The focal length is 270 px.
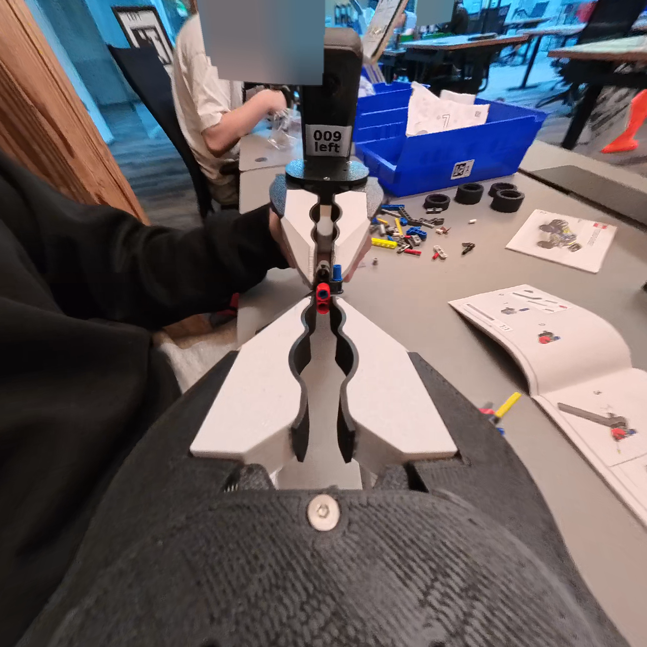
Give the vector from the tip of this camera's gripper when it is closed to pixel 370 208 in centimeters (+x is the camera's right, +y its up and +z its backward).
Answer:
(3.5, 7.1, -5.0)

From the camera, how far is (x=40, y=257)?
0.917ft

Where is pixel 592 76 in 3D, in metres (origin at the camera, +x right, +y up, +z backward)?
(1.521, 1.395, -1.536)

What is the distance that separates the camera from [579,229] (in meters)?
0.397

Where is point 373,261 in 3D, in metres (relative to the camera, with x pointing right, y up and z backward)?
(0.071, 0.088, -0.385)

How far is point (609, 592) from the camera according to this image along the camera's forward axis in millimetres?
154

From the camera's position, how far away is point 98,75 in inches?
149.43

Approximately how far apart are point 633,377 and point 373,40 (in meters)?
1.416

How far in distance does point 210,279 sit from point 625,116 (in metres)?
3.103

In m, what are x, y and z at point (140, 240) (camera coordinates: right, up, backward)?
(-0.228, 0.104, -0.337)

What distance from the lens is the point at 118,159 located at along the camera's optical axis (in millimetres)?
3576

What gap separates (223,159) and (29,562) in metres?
1.203

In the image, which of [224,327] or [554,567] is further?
[224,327]

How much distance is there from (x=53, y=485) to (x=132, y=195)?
85.8 cm

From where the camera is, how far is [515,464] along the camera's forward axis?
6.2 cm

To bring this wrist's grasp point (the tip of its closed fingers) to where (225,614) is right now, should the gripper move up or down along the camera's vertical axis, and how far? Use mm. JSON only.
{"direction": "down", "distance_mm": 56}

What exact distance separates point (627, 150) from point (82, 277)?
3731 mm

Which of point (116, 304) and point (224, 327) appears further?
point (224, 327)

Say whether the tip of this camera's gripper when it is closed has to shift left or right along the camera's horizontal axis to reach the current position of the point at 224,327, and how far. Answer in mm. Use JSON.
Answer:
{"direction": "left", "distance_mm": 153}

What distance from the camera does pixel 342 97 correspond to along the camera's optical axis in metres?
0.206

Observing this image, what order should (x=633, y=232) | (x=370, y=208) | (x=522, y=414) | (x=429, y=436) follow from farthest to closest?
(x=633, y=232), (x=522, y=414), (x=370, y=208), (x=429, y=436)

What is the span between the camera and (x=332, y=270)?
0.499 feet

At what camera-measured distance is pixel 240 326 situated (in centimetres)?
32.7

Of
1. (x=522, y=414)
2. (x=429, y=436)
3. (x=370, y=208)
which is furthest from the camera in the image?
(x=522, y=414)

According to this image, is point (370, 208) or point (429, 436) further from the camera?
point (370, 208)

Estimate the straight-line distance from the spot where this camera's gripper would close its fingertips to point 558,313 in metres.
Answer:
0.267

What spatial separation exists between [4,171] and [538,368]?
1.729ft
